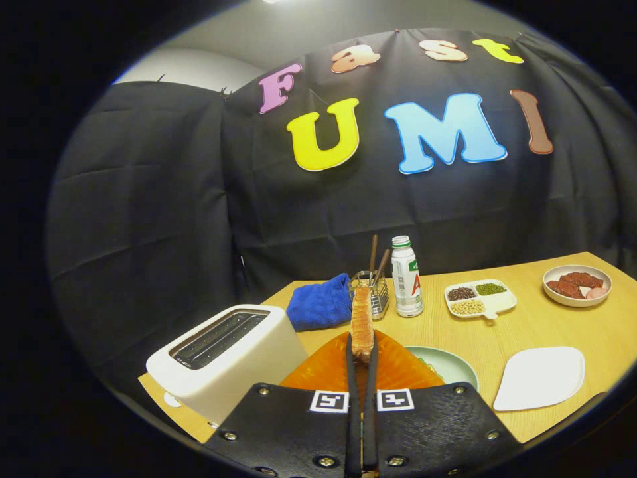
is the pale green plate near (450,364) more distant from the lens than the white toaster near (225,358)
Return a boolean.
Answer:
true
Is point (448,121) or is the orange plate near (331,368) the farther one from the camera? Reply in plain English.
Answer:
Measured from the camera, the farther of point (448,121) and the orange plate near (331,368) is point (448,121).
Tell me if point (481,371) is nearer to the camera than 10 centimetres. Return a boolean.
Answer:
false
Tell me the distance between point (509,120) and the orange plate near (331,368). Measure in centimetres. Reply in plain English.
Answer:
The 3D distance between point (509,120) and the orange plate near (331,368) comes to 82.2 centimetres.
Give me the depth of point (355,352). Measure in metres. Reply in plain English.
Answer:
From where the picture was taken, point (355,352) is about 0.105 metres away.
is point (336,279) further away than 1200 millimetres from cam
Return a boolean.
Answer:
false
